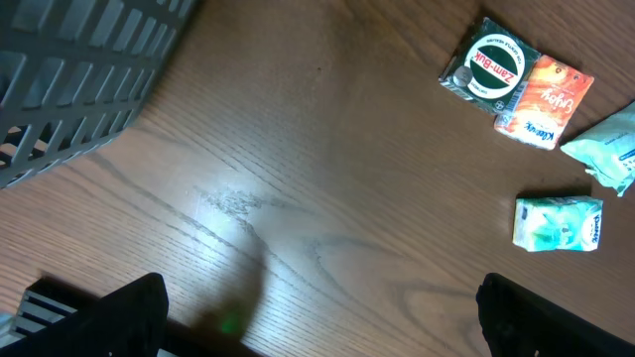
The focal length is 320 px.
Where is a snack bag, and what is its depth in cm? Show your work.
Pixel: (534, 122)
Edge pixels: (520, 89), (568, 117)
Span in pixels = √((568 - 520)² + (117 - 89)²) = 56 px
Physical span ≈ 5.0 cm
Distance = focal length · physical span / span in pixels = 320 · 5.0 / 56 = 28.6 cm
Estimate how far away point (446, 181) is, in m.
0.335
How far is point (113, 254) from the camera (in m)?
0.340
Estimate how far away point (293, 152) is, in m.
0.322
